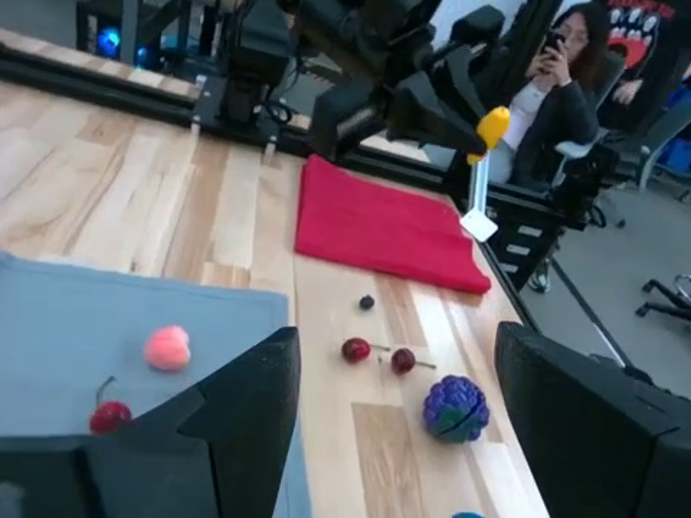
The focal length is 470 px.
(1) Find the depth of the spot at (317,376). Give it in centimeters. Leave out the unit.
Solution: 38.4
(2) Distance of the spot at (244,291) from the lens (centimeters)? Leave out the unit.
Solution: 43.5
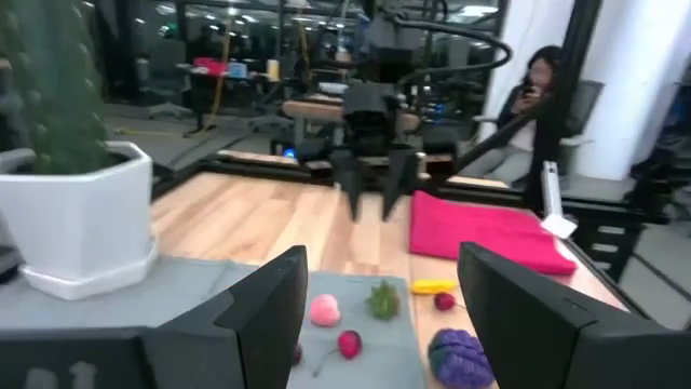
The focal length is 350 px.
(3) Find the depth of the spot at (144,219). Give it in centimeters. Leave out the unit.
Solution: 39.4
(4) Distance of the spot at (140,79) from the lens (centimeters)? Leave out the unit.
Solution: 481.1
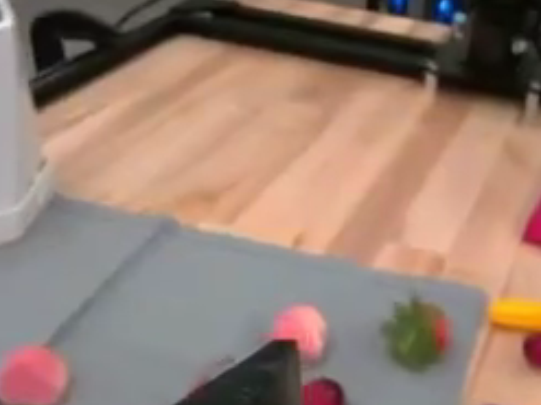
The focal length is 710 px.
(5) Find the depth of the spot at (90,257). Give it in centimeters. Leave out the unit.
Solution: 49.4
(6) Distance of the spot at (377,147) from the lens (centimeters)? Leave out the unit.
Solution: 62.7
